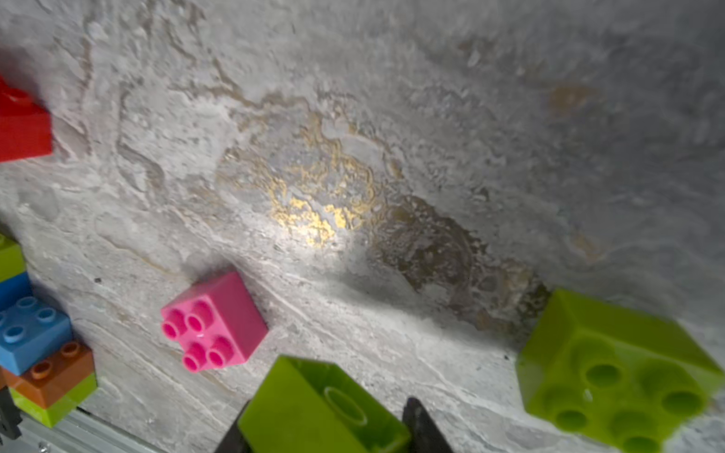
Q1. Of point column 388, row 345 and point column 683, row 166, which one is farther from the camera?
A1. point column 388, row 345

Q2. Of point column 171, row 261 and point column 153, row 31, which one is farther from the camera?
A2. point column 171, row 261

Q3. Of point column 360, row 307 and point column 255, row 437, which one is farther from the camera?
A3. point column 360, row 307

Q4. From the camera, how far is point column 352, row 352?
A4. 0.129 m

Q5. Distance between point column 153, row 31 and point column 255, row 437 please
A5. 0.123 m

